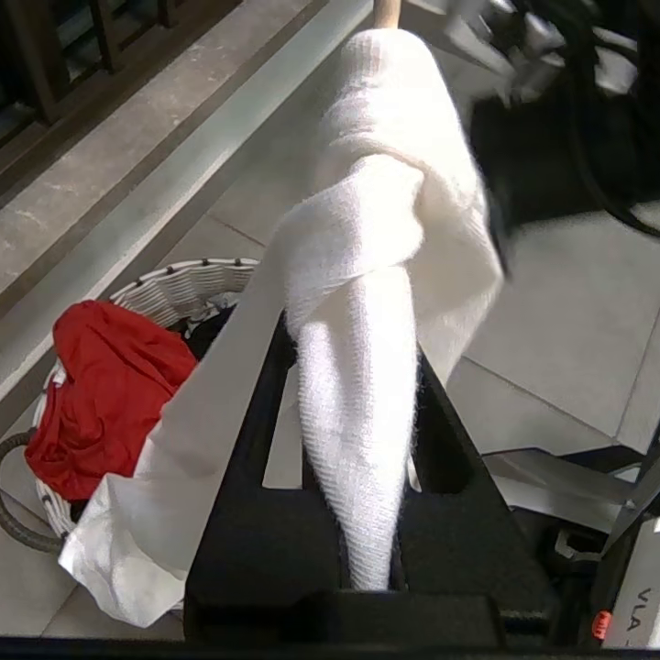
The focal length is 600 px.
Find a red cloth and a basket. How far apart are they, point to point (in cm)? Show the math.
Red cloth: pixel (106, 394), depth ≈ 60.1 cm
Basket: pixel (175, 284), depth ≈ 72.5 cm
Difference across the image ≈ 13.0 cm
Depth difference = 72.5 - 60.1 = 12.4 cm
Distance = √(difference across the image² + depth difference²) = √(13.0² + 12.4²) = 18.0 cm
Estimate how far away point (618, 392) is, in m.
1.062
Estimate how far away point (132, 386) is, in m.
0.601
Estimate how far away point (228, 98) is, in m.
1.021
